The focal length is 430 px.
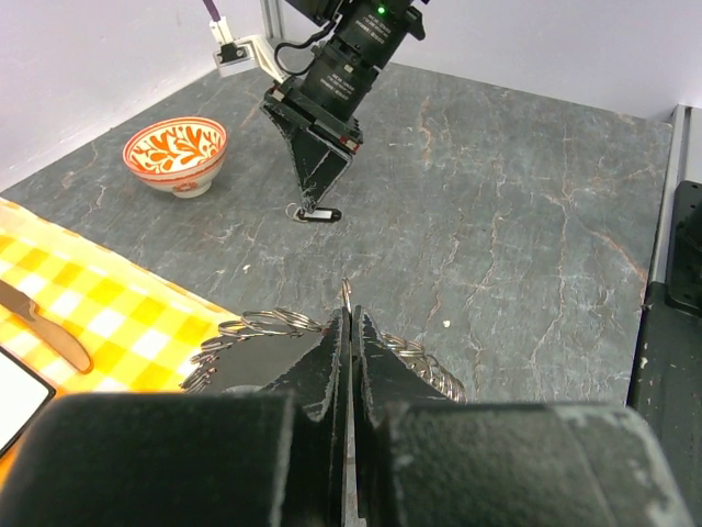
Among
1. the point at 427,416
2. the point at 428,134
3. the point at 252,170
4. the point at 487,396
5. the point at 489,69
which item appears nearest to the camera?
the point at 427,416

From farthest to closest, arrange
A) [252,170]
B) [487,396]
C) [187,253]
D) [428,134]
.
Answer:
[428,134]
[252,170]
[187,253]
[487,396]

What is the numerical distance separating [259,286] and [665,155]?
533mm

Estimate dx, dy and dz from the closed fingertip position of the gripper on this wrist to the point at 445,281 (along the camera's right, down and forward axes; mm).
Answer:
(87, -3, 265)

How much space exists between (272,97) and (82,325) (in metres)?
0.267

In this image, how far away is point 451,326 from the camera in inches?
14.97

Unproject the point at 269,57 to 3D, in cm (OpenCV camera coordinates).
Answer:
(-8.0, -18.9, 39.0)

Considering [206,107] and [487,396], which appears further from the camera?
[206,107]

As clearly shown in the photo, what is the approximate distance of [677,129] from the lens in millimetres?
583

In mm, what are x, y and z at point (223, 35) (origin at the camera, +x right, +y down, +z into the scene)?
(-117, -200, 372)

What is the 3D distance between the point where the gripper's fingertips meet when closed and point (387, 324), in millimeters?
238

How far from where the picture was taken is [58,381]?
13.64 inches

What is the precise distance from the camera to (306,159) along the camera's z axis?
1.388 feet

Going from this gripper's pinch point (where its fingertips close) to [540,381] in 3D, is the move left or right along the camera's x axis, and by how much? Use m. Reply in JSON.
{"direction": "right", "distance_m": 0.149}

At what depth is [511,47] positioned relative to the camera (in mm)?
677

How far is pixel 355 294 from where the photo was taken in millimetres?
407

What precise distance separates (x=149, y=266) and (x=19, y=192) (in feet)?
0.783

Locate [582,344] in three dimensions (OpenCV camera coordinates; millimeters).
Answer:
(193, 68, 365)

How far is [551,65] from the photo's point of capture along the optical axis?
2.192 feet

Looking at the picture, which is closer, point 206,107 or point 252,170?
point 252,170

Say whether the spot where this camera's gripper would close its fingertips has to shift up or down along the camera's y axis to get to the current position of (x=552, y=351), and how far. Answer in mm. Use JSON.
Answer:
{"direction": "down", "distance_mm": 55}

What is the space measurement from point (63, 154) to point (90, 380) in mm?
386

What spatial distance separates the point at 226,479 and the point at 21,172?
690 mm

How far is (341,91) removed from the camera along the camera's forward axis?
392mm

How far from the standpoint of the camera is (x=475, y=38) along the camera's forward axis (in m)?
0.694

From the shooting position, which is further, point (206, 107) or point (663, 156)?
point (206, 107)

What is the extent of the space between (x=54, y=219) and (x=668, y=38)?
822 millimetres
